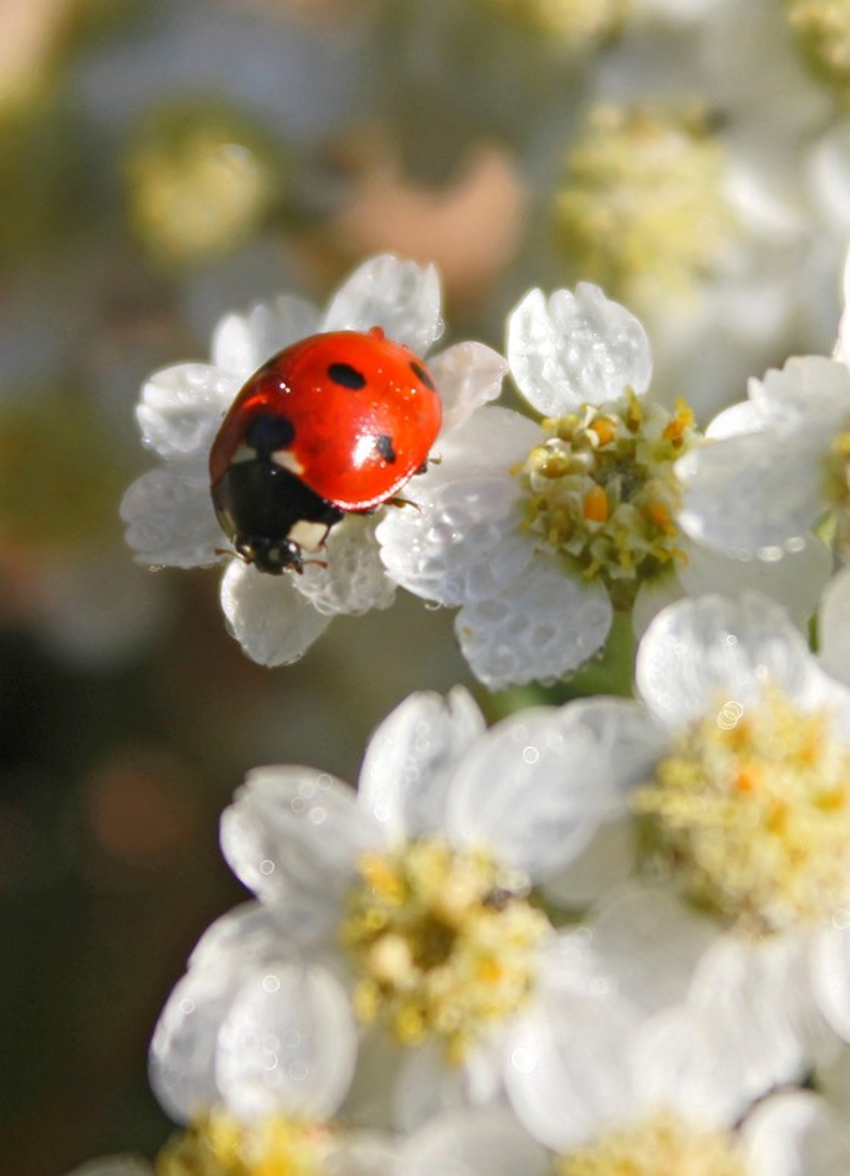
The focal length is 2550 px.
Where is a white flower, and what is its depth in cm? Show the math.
Pixel: (390, 910)
Opposite edges: (174, 1113), (593, 712)
Span in pixels = √((593 - 174)² + (1113 - 712)²) = 580 px
True span ≈ 1.3 cm
Depth = focal length × true span / span in pixels = 2550 × 1.3 / 580 = 5.7 cm
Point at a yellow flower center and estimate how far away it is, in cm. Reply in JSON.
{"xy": [441, 944], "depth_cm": 6.0}
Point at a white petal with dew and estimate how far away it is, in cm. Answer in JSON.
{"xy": [719, 657], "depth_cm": 6.0}
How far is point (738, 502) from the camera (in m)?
0.062
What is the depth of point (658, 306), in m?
0.089
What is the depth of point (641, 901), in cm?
5.8
